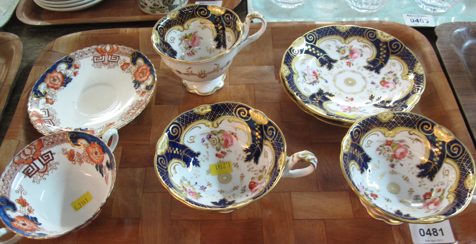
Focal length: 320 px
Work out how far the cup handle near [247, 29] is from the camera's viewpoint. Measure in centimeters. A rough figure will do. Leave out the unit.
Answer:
30
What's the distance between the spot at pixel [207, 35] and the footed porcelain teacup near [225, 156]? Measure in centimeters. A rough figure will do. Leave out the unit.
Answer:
14
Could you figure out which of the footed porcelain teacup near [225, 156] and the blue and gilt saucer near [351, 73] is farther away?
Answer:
blue and gilt saucer
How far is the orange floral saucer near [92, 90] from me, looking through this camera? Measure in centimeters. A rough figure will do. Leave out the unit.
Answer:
32
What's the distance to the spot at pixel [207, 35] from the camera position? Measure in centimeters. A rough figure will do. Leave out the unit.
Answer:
33
